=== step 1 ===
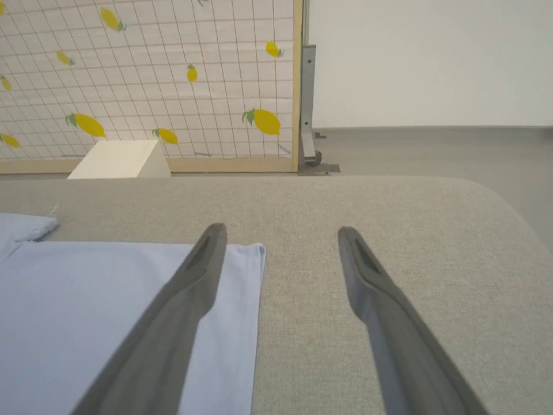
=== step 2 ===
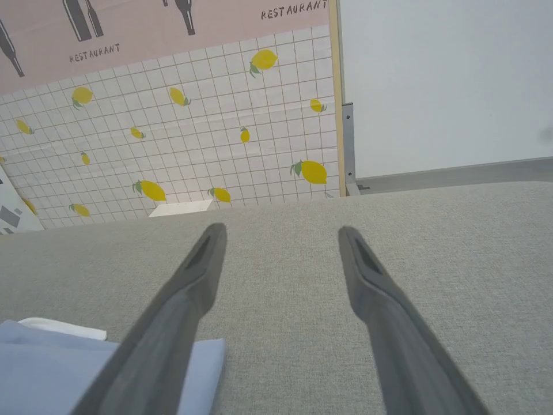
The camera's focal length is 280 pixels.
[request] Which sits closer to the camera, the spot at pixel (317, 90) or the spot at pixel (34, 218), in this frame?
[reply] spot at pixel (317, 90)
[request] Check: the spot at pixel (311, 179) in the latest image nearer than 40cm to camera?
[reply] no
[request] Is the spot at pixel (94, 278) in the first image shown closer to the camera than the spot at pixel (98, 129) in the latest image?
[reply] yes
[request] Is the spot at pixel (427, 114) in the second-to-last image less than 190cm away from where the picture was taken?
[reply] yes
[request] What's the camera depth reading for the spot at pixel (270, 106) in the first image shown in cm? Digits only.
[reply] 79.6
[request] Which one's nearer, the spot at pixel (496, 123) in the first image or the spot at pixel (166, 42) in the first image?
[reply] spot at pixel (166, 42) in the first image
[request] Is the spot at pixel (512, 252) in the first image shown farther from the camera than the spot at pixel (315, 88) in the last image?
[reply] no
